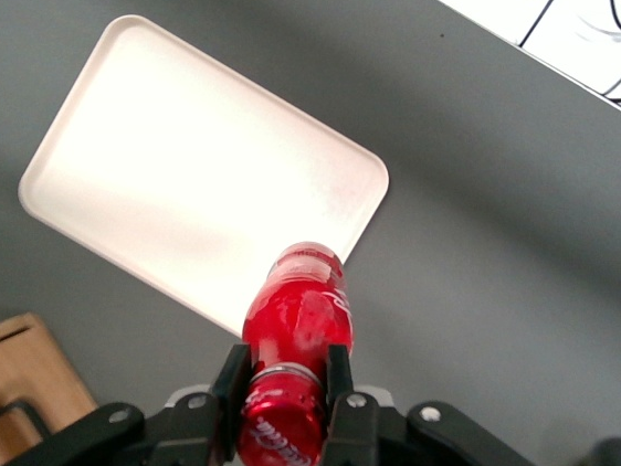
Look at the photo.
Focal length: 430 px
How far is the bottle at 294,337 from where the picture was taken in meters? Answer in JSON.
Answer: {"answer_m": 0.157}
the depth at point 317,337 in meters? Answer in JSON.
Answer: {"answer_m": 0.161}
how far away is the tray at 188,196 from the camera in this shot
Use meters. Answer in JSON.
Answer: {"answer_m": 0.509}
From the bottle at 294,337, how far is the tray at 188,196 in meters? Answer in JSON.
Answer: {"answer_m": 0.388}
How far off is point 472,432 from whoever took this picture in meters? Answer in JSON.
Answer: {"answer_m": 0.096}
